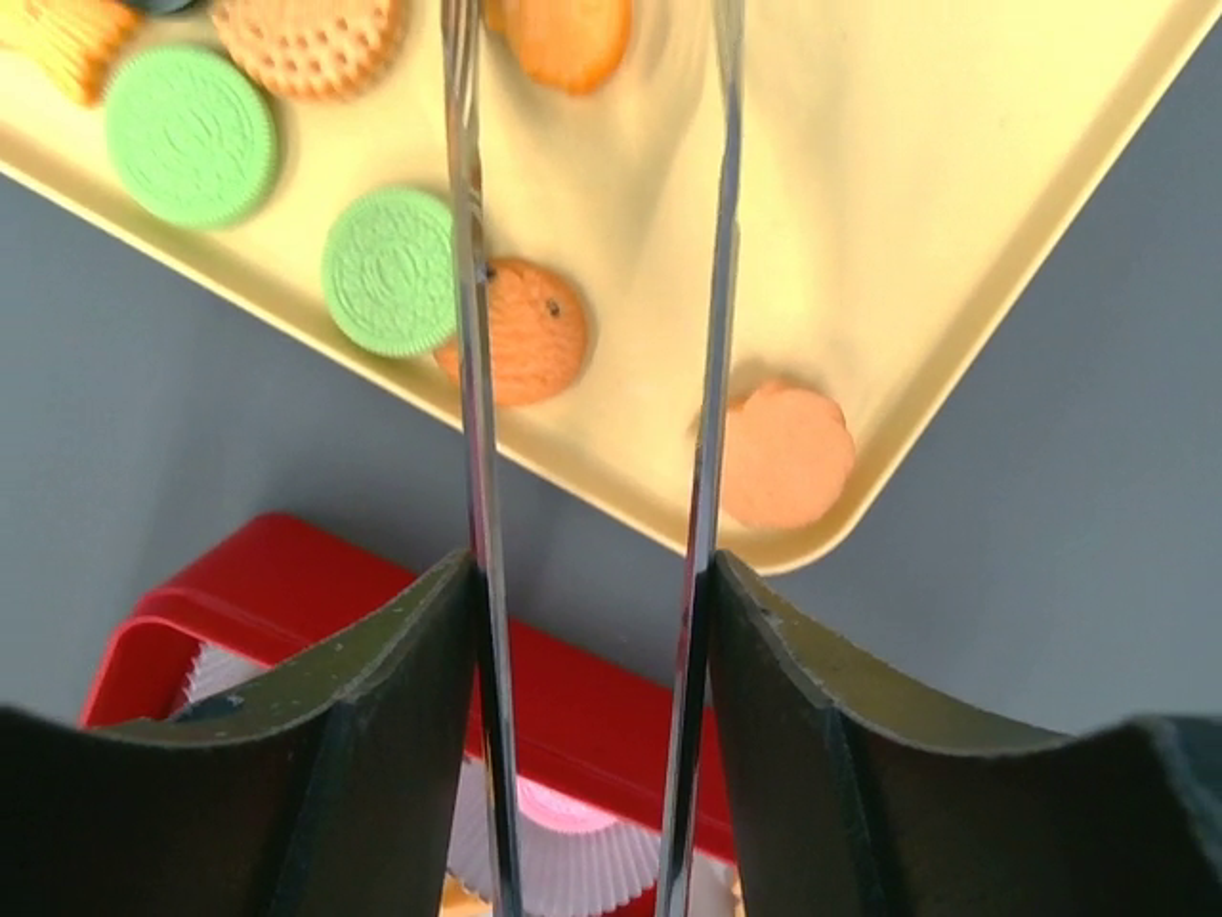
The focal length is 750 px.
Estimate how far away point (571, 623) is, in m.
0.239
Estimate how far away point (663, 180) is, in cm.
20.1
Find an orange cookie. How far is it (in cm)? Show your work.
Position in the image: (537, 314)
Opposite edges: (538, 268), (538, 400)
Size in the image = 400 - 268 = 132 px
Actual size ≈ 3.6 cm
Distance = focal length * actual size / size in the image = 750 * 3.6 / 132 = 20.5 cm
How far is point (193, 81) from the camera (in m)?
0.188
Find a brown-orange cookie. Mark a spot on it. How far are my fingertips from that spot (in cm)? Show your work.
Where the fingertips would meet: pixel (592, 566), depth ≈ 14.9 cm
Brown-orange cookie: pixel (308, 48), depth ≈ 18.4 cm
Ahead = object depth - fingertip depth = 18.4 - 14.9 = 3.5 cm
Right of the fingertips ≈ -7.1 cm
Down from the fingertips ≈ -12.3 cm
Straight-line distance = sqrt(ahead^2 + right^2 + down^2) = sqrt(3.5^2 + (-7.1)^2 + (-12.3)^2) = 14.6 cm
